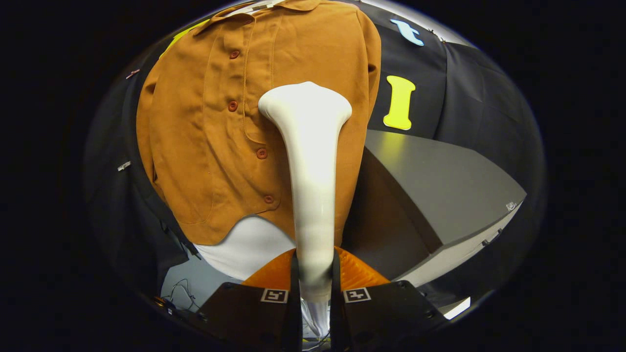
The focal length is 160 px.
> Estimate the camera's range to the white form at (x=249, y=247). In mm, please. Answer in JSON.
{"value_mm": 271}
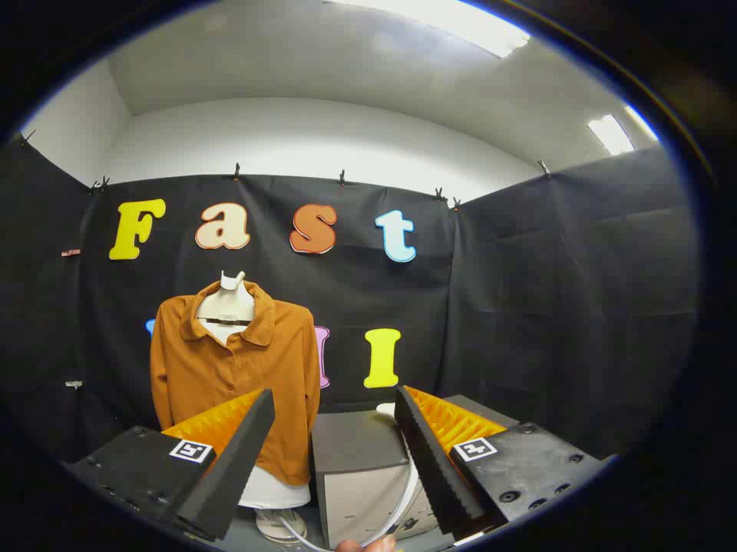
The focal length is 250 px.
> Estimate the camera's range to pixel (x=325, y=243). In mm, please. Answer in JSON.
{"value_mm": 1035}
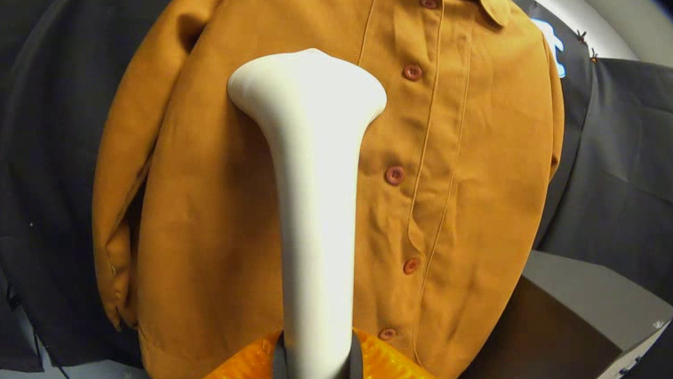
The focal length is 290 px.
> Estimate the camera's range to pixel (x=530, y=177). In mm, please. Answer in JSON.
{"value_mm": 238}
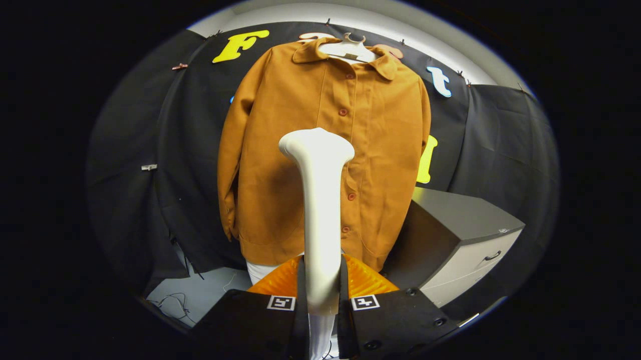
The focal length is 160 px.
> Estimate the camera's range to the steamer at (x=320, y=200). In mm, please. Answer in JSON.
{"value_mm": 126}
